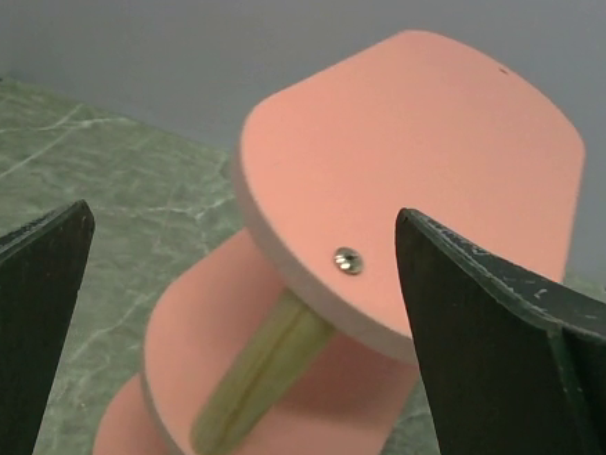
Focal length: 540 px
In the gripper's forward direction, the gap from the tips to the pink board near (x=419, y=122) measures 159 mm.
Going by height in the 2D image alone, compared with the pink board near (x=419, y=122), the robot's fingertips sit lower.
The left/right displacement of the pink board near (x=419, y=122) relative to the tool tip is 106 mm right.
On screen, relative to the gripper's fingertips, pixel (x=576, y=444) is lower.
